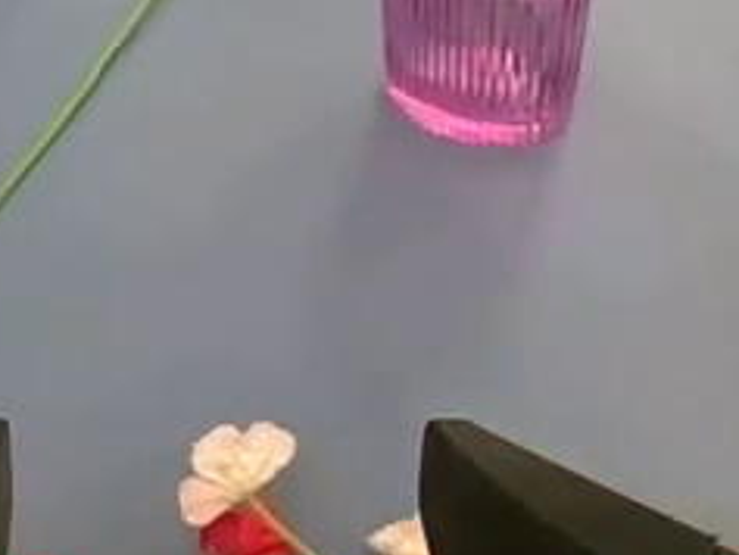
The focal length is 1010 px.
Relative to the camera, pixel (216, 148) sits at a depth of 38.4 cm.
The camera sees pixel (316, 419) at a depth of 31.7 cm.
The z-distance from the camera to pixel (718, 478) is 30.3 cm.
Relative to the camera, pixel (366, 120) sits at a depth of 38.9 cm.
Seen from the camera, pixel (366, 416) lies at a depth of 31.7 cm.
